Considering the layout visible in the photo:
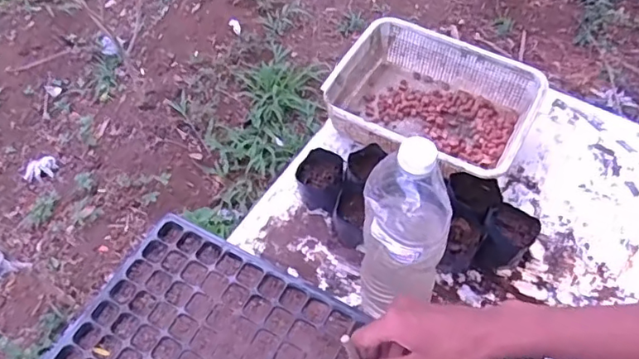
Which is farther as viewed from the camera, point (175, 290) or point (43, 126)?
point (43, 126)

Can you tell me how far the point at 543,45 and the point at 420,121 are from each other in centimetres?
135.7

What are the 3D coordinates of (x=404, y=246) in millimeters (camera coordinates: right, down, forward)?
(78, 62, 505)

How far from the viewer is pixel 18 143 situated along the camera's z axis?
1.914m

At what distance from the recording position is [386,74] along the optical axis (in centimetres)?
93.3

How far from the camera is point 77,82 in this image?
6.874 ft

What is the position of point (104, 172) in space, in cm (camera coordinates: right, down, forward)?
(-66.2, -2.2, 168.8)

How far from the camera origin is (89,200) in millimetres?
1620

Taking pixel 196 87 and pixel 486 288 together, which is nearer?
pixel 486 288

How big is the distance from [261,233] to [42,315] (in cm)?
93.7

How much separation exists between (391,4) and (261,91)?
0.730 meters

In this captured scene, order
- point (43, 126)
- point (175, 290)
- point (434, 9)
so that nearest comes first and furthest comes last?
point (175, 290) → point (43, 126) → point (434, 9)

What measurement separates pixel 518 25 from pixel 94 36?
166.5cm

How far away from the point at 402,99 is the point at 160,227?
0.428 meters

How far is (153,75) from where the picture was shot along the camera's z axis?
198.1 cm

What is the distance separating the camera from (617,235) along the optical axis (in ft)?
2.484

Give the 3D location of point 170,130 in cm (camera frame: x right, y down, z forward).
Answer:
(-47.5, -15.8, 175.3)

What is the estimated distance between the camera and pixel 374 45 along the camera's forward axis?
0.886 m

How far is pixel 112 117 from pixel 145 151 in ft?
0.877

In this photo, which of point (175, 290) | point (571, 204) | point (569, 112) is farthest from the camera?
point (569, 112)

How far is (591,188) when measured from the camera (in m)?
0.803

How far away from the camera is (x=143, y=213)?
5.143 ft
